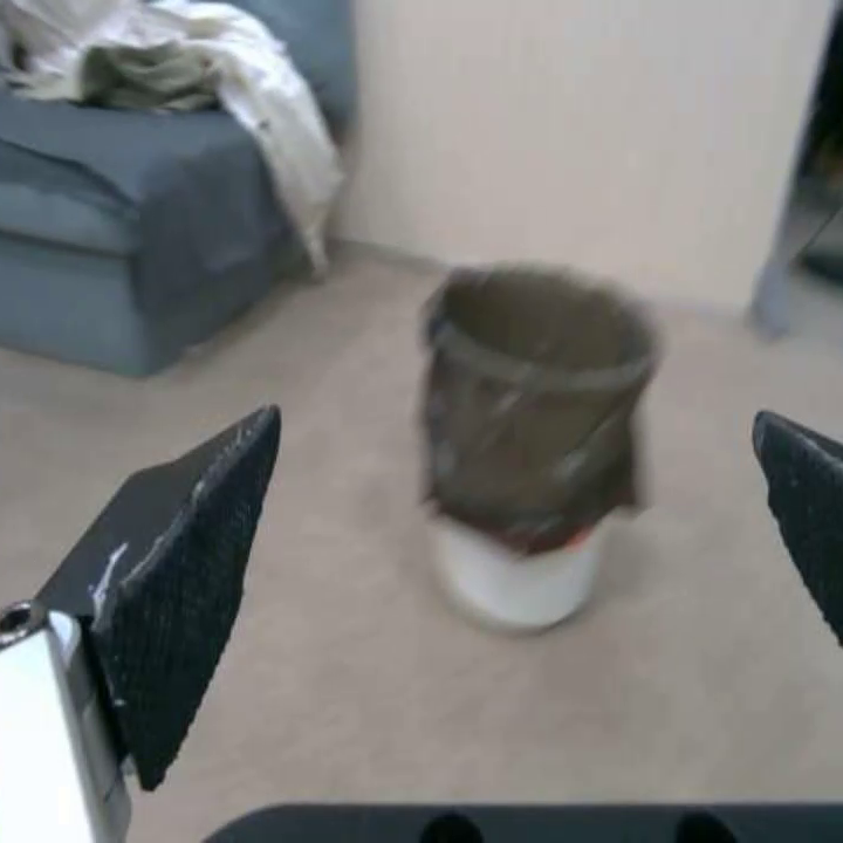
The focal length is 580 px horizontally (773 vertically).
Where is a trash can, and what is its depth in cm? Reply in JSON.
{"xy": [505, 399], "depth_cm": 53.0}
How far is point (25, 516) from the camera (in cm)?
67.8
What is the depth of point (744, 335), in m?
1.399
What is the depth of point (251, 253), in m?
1.117
